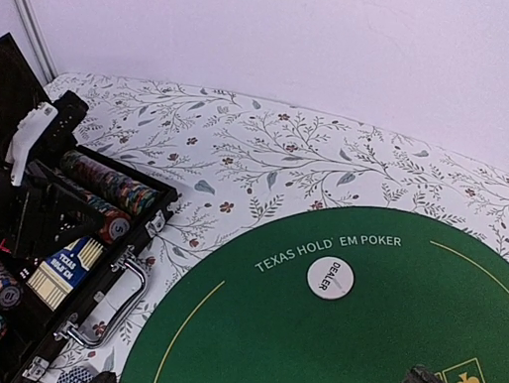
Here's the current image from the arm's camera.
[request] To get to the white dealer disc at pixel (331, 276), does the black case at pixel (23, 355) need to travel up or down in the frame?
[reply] up
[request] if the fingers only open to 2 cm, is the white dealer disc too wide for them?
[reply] Yep.
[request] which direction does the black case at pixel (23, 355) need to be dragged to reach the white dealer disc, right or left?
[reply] right
